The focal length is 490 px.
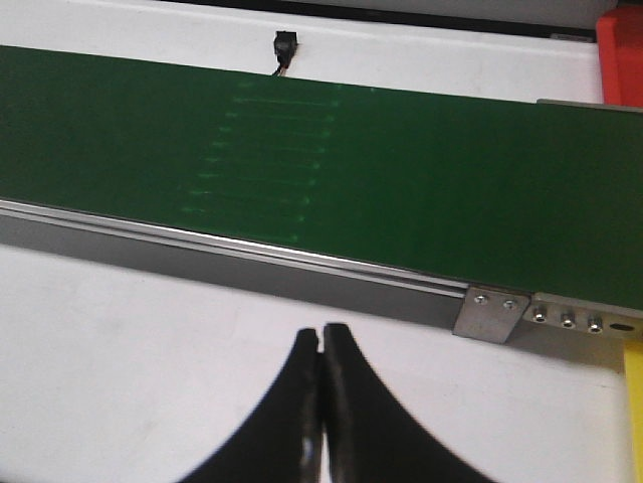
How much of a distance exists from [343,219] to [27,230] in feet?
0.838

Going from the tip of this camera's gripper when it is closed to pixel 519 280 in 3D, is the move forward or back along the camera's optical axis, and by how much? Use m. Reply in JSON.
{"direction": "forward", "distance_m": 0.155}

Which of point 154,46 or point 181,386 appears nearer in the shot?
point 181,386

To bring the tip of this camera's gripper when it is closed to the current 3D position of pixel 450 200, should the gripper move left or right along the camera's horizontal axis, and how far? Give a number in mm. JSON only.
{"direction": "right", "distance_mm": 77}

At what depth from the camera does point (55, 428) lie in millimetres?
318

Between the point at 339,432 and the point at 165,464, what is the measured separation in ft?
0.888

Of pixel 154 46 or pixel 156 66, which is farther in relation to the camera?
pixel 154 46

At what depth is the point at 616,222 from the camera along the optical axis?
0.946ft

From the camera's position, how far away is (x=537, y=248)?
0.283 m

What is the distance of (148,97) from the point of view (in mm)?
374

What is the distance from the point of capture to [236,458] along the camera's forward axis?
66 mm

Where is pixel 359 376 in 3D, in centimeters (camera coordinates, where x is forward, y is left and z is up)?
(8.8, -0.6, -2.6)

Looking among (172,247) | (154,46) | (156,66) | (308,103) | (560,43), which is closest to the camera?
(172,247)

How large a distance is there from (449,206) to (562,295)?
0.080 meters

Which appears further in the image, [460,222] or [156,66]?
[156,66]

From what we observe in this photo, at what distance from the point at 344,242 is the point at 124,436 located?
0.185m

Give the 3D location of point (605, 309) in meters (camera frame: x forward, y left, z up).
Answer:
(0.259, -0.146, -0.041)

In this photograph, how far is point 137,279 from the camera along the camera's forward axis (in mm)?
372

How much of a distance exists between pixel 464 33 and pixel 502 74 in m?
0.067

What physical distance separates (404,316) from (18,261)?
0.298 m

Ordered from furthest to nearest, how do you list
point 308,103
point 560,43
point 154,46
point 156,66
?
point 154,46, point 560,43, point 156,66, point 308,103

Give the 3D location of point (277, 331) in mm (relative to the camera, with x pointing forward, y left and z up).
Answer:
(342, 33, -70)

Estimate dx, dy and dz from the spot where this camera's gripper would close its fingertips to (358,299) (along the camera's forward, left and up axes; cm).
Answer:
(22.9, -2.3, -1.6)

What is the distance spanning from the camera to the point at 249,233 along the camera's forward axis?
11.93 inches

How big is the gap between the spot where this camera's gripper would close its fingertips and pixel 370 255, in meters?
0.174

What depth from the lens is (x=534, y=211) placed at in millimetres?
296

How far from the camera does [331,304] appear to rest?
346mm
